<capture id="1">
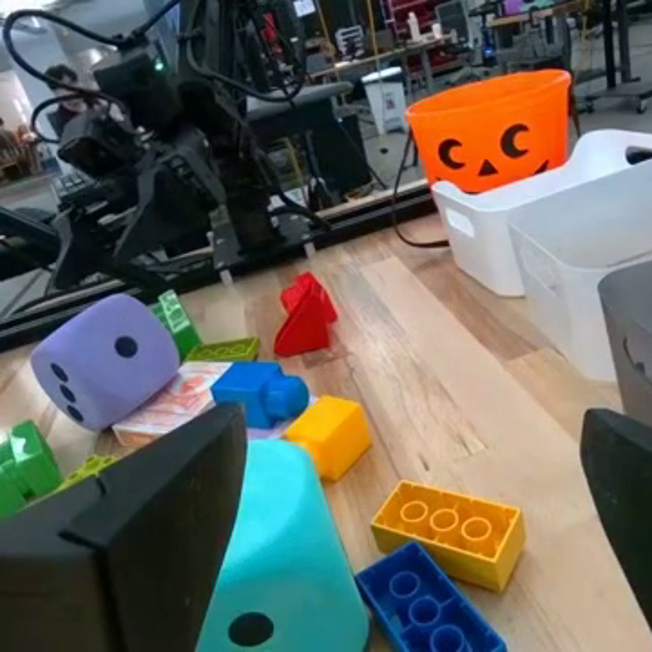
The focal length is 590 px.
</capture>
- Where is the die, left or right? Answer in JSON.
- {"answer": "left"}
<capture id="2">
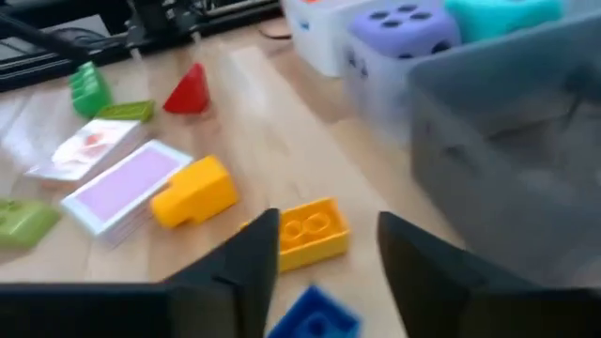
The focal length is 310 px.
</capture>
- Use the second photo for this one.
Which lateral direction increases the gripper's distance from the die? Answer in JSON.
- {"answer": "left"}
